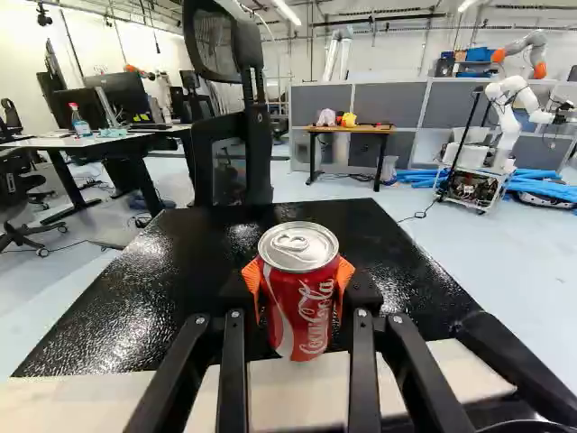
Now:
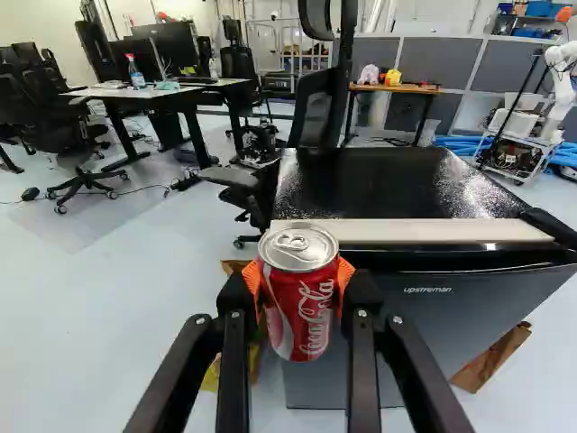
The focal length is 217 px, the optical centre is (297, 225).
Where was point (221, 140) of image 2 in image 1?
[180, 183]
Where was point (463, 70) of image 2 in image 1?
[413, 110]
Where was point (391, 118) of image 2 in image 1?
[353, 156]
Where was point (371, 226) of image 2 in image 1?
hidden
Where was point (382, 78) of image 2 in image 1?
[339, 120]
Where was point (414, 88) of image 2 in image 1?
[369, 129]
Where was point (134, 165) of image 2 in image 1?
[80, 215]
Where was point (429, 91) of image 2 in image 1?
[383, 130]
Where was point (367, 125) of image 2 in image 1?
[332, 163]
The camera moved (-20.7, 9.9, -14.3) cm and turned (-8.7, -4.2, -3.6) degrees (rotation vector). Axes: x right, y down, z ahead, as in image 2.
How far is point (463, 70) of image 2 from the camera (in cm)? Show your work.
In image 1: (413, 110)
Lens distortion: small
Corrected for the turn = (413, 110) rotated by (8.7, 4.2, 3.6) degrees = (457, 66)
Disparity in x = 457 - 463 = -6 px, too small to triangulate
Estimated depth: about 235.6 cm
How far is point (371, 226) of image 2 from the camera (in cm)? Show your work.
In image 1: hidden, so can't triangulate
Estimated depth: about 34.6 cm
